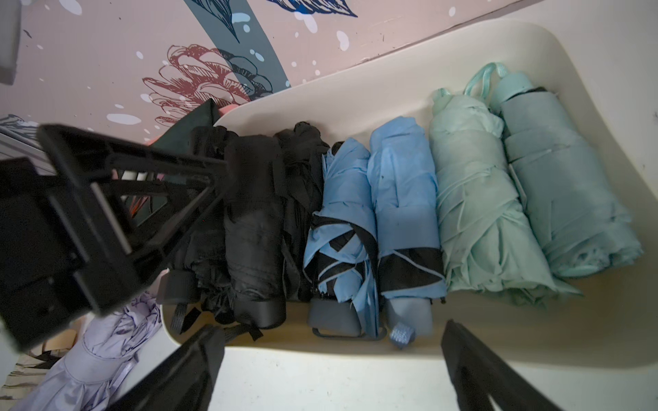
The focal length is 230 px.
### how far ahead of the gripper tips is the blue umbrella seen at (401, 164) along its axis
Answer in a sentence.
The remaining forward travel before the fingers are even with the blue umbrella seen at (401, 164) is 118 mm.

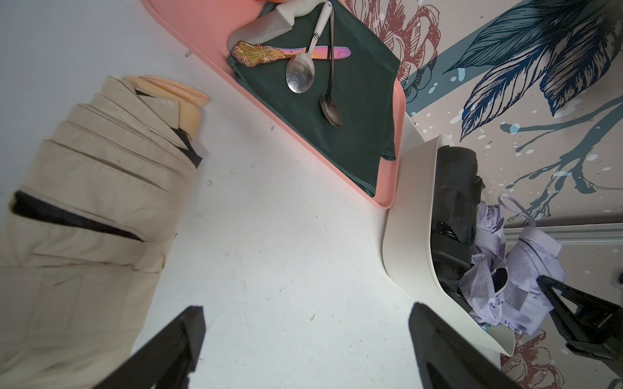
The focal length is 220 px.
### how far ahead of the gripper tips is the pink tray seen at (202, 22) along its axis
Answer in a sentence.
The remaining forward travel before the fingers are even with the pink tray seen at (202, 22) is 195 mm.

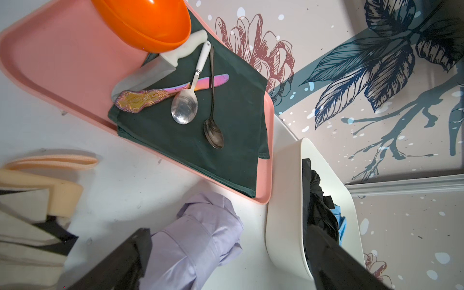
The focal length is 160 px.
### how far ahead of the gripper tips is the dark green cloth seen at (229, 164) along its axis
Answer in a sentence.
The remaining forward travel before the fingers are even with the dark green cloth seen at (229, 164) is 166 mm.

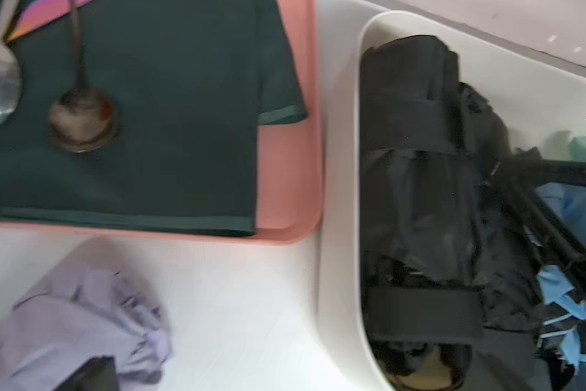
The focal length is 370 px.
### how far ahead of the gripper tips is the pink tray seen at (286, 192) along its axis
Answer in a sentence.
The remaining forward travel before the fingers are even with the pink tray seen at (286, 192) is 174 mm.

